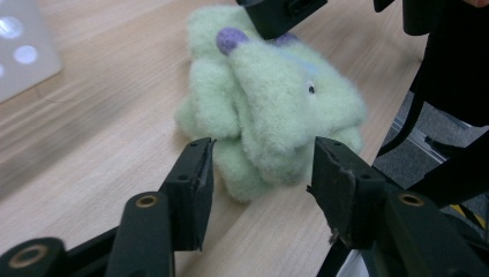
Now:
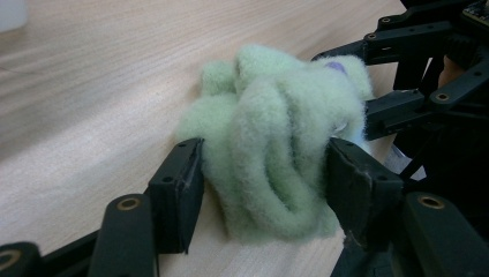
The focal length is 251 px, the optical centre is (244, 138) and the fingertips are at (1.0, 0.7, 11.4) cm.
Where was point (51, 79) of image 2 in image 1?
[82, 102]
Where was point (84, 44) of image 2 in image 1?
[102, 73]
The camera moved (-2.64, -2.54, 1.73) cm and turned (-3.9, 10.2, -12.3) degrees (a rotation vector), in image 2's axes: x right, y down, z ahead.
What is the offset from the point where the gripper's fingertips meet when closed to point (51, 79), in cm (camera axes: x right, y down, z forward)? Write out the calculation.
In image 1: (82, 102)
Lens distortion: small
Without the rotation = (82, 102) rotated by (3.9, -10.2, 12.3) degrees = (22, 33)
Disparity in y = 33 - 79 = -46 px
Pixels from centre = 33 - 138 = -105 px
Depth = (focal length * move down - pixels from centre * move ahead) / disparity = (251 * (-2.54) - (-105) * 1.73) / (-46) = (-637.54 - (-181.65)) / (-46) = -455.89 / (-46) = 9.9 cm
Right of the camera = (x - centre x) * depth / focal length = (51 - 244) * 9.9 / 251 = -7.6 cm
Down from the camera = (y - centre y) * depth / focal length = (79 - 138) * 9.9 / 251 = -2.3 cm
Offset = (right, down, depth) - fingertips = (-7.6, -2.3, 9.9) - (1.0, 0.7, 11.4) = (-8.6, -3.0, -1.5) cm
Is that point where the fingertips would close? no
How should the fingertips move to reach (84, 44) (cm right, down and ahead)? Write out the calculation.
In image 1: (102, 73)
Lens distortion: small
Without the rotation = (102, 73) rotated by (3.9, -10.2, 12.3) degrees = (54, 6)
Disparity in y = 6 - 44 = -38 px
Pixels from centre = 6 - 138 = -132 px
Depth = (focal length * move down - pixels from centre * move ahead) / disparity = (251 * (-2.54) - (-132) * 1.73) / (-38) = (-637.54 - (-228.36)) / (-38) = -409.18 / (-38) = 10.8 cm
Right of the camera = (x - centre x) * depth / focal length = (84 - 244) * 10.8 / 251 = -6.9 cm
Down from the camera = (y - centre y) * depth / focal length = (44 - 138) * 10.8 / 251 = -4.0 cm
Offset = (right, down, depth) - fingertips = (-6.9, -4.0, 10.8) - (1.0, 0.7, 11.4) = (-7.9, -4.7, -0.6) cm
Is that point where the fingertips would close? no
